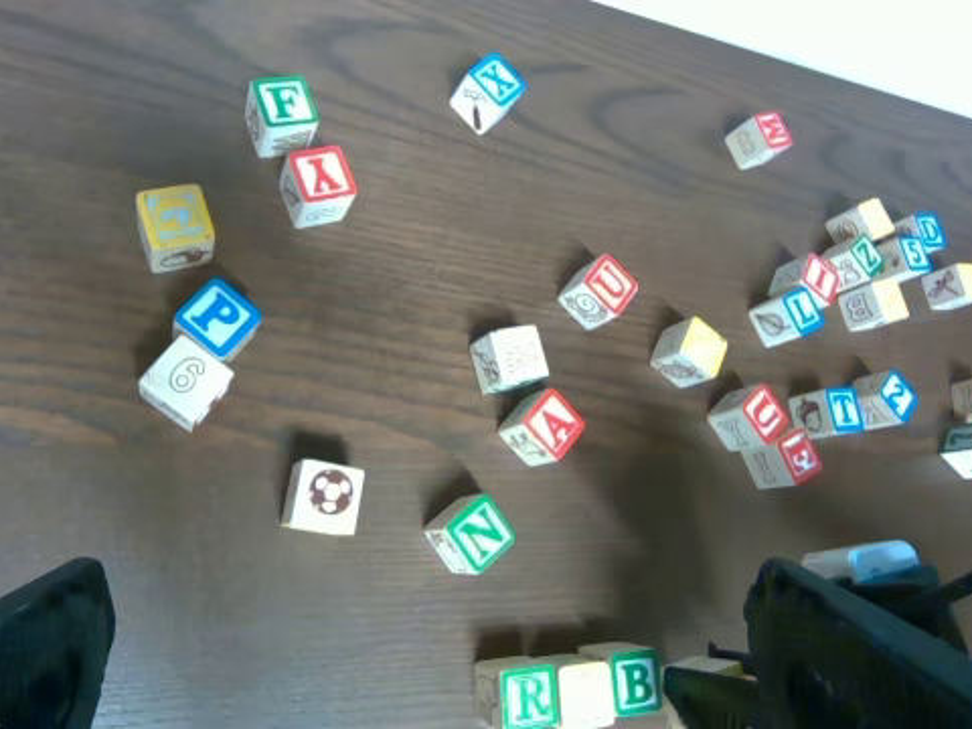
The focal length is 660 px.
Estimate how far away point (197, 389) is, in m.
0.29
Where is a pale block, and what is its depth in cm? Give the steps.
Position in the image: (322, 499)
Endpoints: (288, 492), (360, 504)
Size in pixels = √((360 - 288)² + (504 - 492)²) = 73 px
Real size ≈ 3.4 cm
Depth = focal length × real size / size in pixels = 660 × 3.4 / 73 = 30.7 cm
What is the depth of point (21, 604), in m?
0.08
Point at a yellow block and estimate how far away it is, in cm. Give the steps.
Position in the image: (173, 215)
Endpoints: (141, 223), (207, 213)
Size in pixels = √((207 - 141)² + (223 - 213)²) = 67 px
Real size ≈ 3.0 cm
Depth = focal length × real size / size in pixels = 660 × 3.0 / 67 = 29.6 cm
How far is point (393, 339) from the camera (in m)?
0.37
